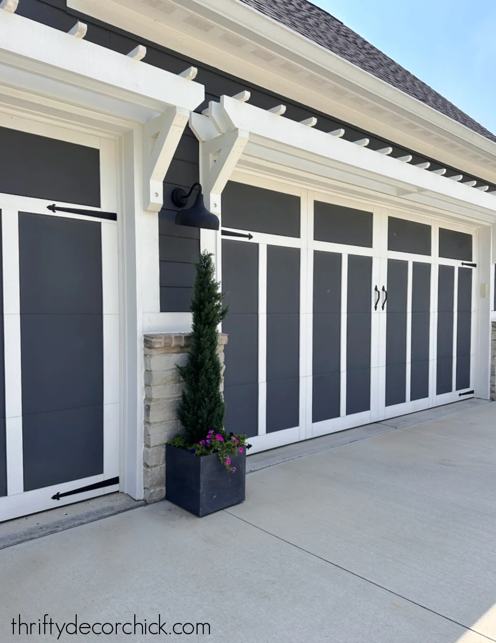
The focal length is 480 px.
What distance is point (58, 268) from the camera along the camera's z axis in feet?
9.32

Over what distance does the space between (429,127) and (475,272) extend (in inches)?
98.3

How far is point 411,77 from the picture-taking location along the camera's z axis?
21.3ft

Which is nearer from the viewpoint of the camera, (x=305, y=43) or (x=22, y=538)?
(x=22, y=538)

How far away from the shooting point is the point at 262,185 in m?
3.96

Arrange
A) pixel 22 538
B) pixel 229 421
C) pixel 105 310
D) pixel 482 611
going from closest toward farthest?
1. pixel 482 611
2. pixel 22 538
3. pixel 105 310
4. pixel 229 421

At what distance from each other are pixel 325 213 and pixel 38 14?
108 inches

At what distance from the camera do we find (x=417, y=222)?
218 inches

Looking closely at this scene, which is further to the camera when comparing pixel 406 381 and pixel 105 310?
pixel 406 381

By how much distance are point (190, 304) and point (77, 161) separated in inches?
43.8

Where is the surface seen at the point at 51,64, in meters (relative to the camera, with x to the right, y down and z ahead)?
(-0.93, -1.21, 2.27)

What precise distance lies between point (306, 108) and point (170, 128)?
1.73 metres

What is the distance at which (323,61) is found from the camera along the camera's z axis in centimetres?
357

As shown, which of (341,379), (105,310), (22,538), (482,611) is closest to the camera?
(482,611)

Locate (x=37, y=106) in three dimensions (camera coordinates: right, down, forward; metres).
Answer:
(-1.13, -1.16, 2.60)

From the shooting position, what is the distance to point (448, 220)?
5880 millimetres

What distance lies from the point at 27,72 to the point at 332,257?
297 cm

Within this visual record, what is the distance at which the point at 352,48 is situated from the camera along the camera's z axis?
5224 mm

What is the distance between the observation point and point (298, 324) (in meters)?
4.31

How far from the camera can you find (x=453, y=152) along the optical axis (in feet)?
17.6

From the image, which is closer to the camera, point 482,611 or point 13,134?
point 482,611

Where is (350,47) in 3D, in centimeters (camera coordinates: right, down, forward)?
(111, -297, 519)

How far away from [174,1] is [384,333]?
11.9ft
